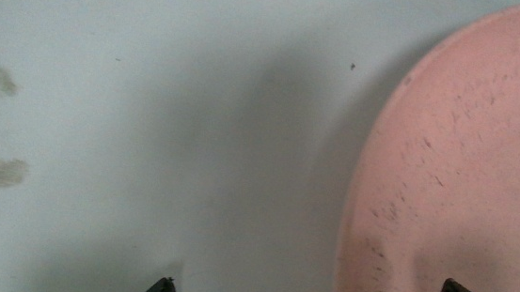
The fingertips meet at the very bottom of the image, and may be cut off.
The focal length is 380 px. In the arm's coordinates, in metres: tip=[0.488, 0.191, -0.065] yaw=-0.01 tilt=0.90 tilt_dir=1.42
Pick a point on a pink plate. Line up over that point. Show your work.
Pink plate: pixel (454, 207)
Where the gripper would land: (289, 286)
Gap right in the image ≈ 0.058 m
Gap up in the image ≈ 0.029 m
Image right, in the arm's axes = (cos(yaw), sin(yaw)) = (cos(-0.01), sin(-0.01)) = (1.000, -0.010)
Image up, in the arm's axes = (-sin(yaw), cos(yaw)) = (0.010, 1.000)
Move = gap right × image right + gap up × image up = 0.058 × (1.000, -0.010) + 0.029 × (0.010, 1.000) = (0.058, 0.028) m
Goal = tip + move = (0.488, 0.191) + (0.058, 0.028) = (0.546, 0.219) m
Length of the move = √(0.058² + 0.028²) = 0.064 m
Lined up to begin with (within 0.02 m)? 0.064 ≥ 0.02, so no
